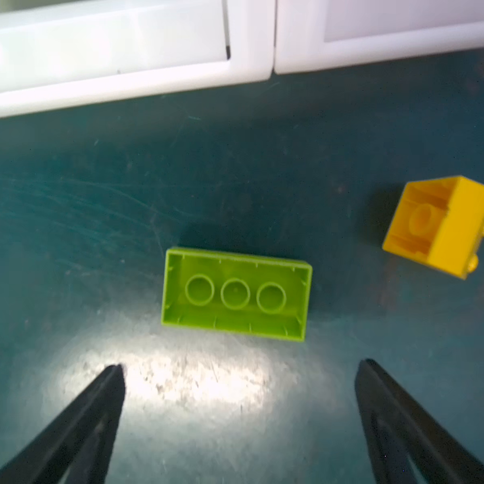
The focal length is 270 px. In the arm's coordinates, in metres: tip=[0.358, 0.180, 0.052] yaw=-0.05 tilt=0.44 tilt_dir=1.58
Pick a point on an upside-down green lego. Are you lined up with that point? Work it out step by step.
Upside-down green lego: at (237, 293)
Spot straight below the gripper: (239, 340)
Gap right in the image ≈ -0.001 m
Gap up in the image ≈ 0.025 m
Image right, in the arm's axes = (cos(yaw), sin(yaw)) = (cos(-0.05), sin(-0.05)) = (0.999, -0.050)
Image up, in the arm's axes = (-sin(yaw), cos(yaw)) = (0.050, 0.999)
Move = gap right · image right + gap up · image up = -0.001 · (0.999, -0.050) + 0.025 · (0.050, 0.999) = (0.000, 0.025) m
Target = tip + move = (0.358, 0.180) + (0.000, 0.025) = (0.358, 0.205) m
Length of the move = √(0.000² + 0.025²) = 0.025 m
Lined up (within 0.02 m)? 0.025 ≥ 0.02, so no
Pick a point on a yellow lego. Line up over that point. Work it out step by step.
Yellow lego: at (440, 226)
Spot straight below the gripper: (239, 340)
Gap right in the image ≈ 0.072 m
Gap up in the image ≈ 0.054 m
Image right, in the arm's axes = (cos(yaw), sin(yaw)) = (cos(-0.05), sin(-0.05)) = (0.999, -0.050)
Image up, in the arm's axes = (-sin(yaw), cos(yaw)) = (0.050, 0.999)
Move = gap right · image right + gap up · image up = 0.072 · (0.999, -0.050) + 0.054 · (0.050, 0.999) = (0.075, 0.050) m
Target = tip + move = (0.358, 0.180) + (0.075, 0.050) = (0.433, 0.230) m
Length of the move = √(0.075² + 0.050²) = 0.090 m
Lined up to begin with (within 0.02 m)? 0.090 ≥ 0.02, so no
